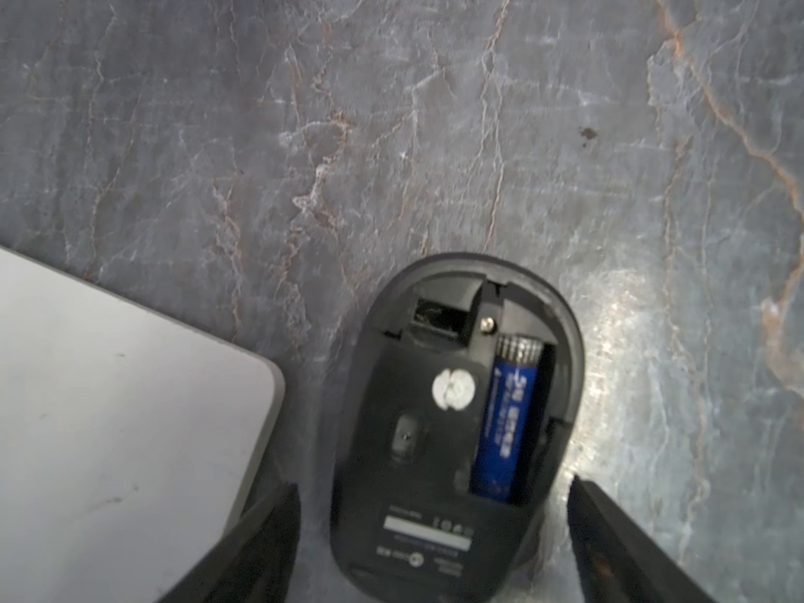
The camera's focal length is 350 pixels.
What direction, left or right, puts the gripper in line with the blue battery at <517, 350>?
The blue battery at <517, 350>? right.
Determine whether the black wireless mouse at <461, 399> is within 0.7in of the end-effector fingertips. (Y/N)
N
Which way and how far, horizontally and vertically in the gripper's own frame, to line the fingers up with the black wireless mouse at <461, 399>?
Move the gripper 9mm right and 26mm up.
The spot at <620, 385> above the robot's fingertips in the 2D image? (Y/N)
Y.
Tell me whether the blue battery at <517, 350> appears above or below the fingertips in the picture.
In the picture, the blue battery at <517, 350> is above the fingertips.
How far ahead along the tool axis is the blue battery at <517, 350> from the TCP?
Something like 16mm.
